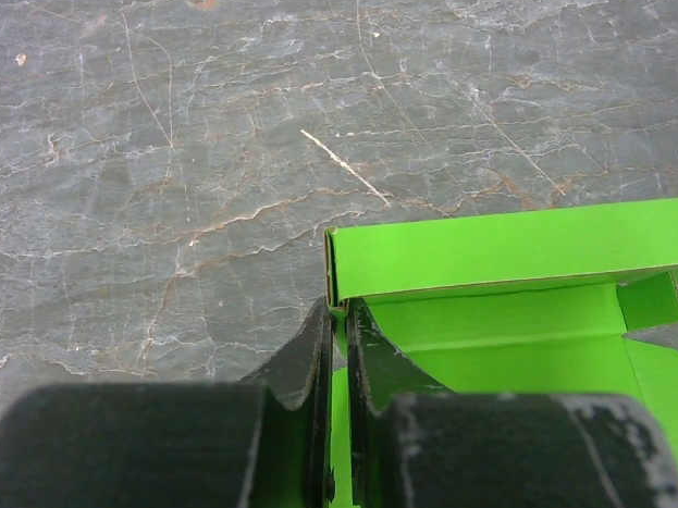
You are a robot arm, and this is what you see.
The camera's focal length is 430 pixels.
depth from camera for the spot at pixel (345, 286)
11.6cm.
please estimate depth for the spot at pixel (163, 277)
21.1cm.
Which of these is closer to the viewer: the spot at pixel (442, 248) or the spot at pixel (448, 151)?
The spot at pixel (442, 248).
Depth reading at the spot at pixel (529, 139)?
22.9cm.
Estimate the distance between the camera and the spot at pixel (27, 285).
21.5cm.
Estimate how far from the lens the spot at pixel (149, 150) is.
24.4cm.
